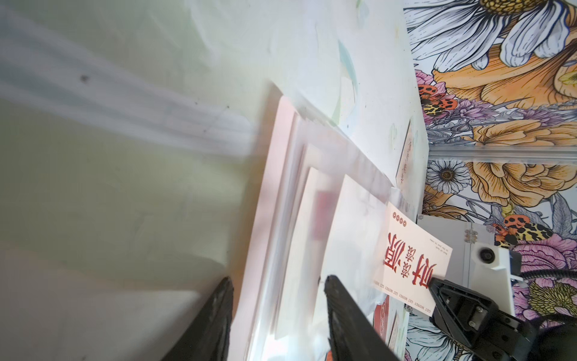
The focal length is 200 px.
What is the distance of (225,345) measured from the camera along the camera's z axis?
0.269 feet

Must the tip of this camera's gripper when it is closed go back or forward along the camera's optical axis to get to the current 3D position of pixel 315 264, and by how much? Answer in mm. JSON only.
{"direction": "forward", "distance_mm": 39}

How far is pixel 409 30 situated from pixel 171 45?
0.430 metres

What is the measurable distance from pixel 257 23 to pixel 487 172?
2.888 ft

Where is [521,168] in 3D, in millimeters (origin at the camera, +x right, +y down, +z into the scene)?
(724, -18, 610)

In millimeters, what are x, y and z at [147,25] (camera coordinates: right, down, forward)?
(-43, -44, 64)

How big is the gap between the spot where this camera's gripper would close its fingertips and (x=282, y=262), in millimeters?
21

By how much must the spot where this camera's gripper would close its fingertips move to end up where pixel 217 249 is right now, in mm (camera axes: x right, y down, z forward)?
(-29, -20, -6)

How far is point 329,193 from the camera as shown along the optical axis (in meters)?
0.143

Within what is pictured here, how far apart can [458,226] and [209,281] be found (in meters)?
0.676

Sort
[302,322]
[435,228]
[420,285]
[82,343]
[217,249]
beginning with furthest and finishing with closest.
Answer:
[435,228] > [420,285] > [302,322] > [217,249] > [82,343]

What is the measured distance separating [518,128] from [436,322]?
0.555 meters

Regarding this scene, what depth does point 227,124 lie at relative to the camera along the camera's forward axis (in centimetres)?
8.9

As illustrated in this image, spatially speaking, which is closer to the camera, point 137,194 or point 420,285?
point 137,194

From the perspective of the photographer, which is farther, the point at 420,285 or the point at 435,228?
the point at 435,228

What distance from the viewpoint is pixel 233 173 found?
0.093m

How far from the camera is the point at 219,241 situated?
0.090 metres

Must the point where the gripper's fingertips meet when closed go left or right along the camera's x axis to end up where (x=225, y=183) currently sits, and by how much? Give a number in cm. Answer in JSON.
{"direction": "left", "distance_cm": 2.5}

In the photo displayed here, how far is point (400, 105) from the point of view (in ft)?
1.096

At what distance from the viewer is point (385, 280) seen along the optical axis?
241 millimetres

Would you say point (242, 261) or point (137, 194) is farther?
point (242, 261)

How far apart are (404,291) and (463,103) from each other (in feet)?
1.558

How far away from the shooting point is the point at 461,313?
27.5 cm

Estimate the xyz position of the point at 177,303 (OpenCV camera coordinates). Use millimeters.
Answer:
(-40, 47, 78)

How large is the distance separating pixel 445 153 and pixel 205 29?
883mm

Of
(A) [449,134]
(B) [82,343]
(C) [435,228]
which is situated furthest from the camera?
(A) [449,134]

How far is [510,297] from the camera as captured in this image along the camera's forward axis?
27.3 centimetres
